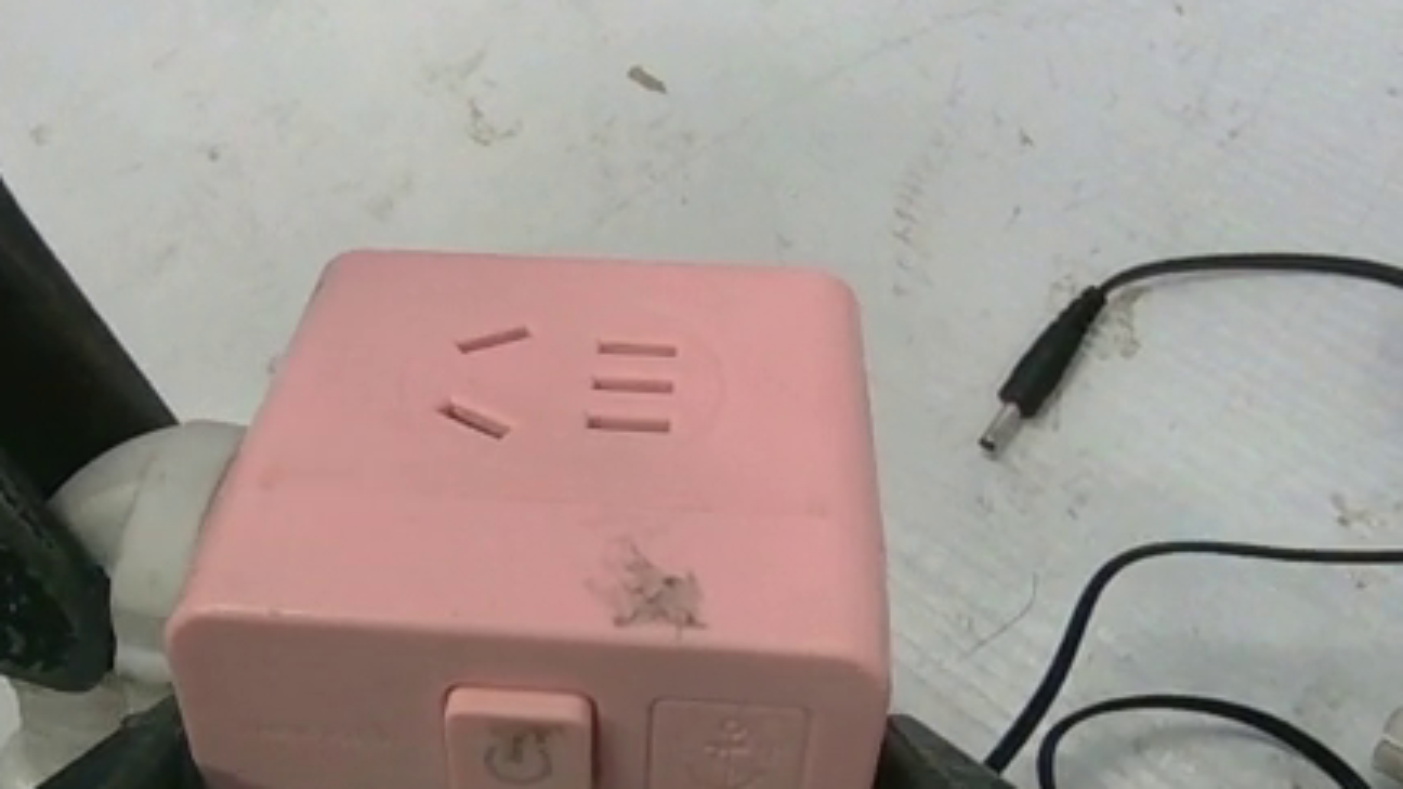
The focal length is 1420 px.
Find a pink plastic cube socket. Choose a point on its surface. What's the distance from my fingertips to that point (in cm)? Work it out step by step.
Where the fingertips would meet: at (535, 736), depth ~ 14.9 cm
Pink plastic cube socket: at (530, 638), depth ~ 11.0 cm
Forward = object depth - fingertip depth = 11.0 - 14.9 = -3.9 cm
Right of the fingertips ~ 0.0 cm
Down from the fingertips ~ -1.2 cm
Total distance = sqrt(forward**2 + right**2 + down**2) = sqrt((-3.9)**2 + 0.0**2 + (-1.2)**2) = 4.1 cm
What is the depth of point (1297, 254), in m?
0.250
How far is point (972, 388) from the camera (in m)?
0.268
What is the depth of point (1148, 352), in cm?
25.7
